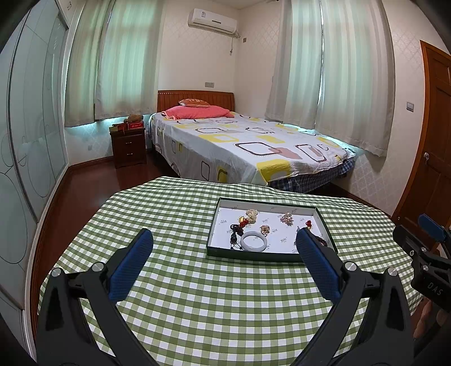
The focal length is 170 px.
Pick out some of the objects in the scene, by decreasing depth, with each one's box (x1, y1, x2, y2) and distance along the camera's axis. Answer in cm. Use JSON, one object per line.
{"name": "red pillow", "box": [162, 106, 234, 120], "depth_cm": 204.5}
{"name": "brown wooden nightstand", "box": [110, 128, 147, 168], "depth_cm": 191.1}
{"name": "light green curtain", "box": [265, 0, 322, 129], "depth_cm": 180.9}
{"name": "bed", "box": [149, 91, 355, 193], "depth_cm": 91.8}
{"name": "black beaded bracelet", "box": [230, 224, 244, 250], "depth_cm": 45.4}
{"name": "jewelry tray", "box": [207, 198, 338, 263], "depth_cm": 41.0}
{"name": "bed", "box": [56, 177, 420, 366], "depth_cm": 25.7}

